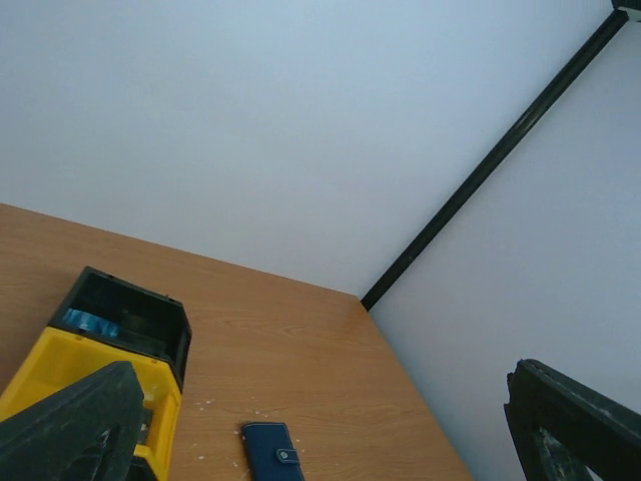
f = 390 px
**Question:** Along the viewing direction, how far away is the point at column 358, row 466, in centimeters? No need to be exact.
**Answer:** 64

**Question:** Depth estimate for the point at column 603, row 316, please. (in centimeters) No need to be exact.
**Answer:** 76

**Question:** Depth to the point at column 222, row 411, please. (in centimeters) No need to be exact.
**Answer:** 58

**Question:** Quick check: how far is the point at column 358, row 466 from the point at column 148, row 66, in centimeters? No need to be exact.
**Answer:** 73

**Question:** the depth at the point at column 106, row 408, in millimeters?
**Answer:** 80

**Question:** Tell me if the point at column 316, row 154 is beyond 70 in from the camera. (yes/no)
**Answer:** no

